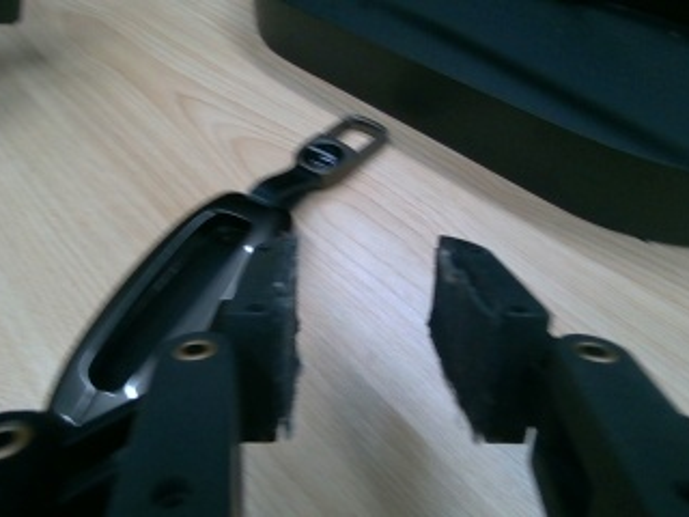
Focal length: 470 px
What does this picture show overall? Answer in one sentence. Two dark gripper fingers are held over a light wood-grain surface, with a black fob-like case with a metal clip on the left and a large dark object at the upper right.
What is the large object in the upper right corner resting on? A light wood-grain surface
How far back from the lens is the point at (233, 492)? 1.9 in
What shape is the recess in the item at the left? Long and narrow with rounded ends
Is it the case that the point at (24, 98) is closer to the camera than the fob seen at (164, 302)? (yes/no) no
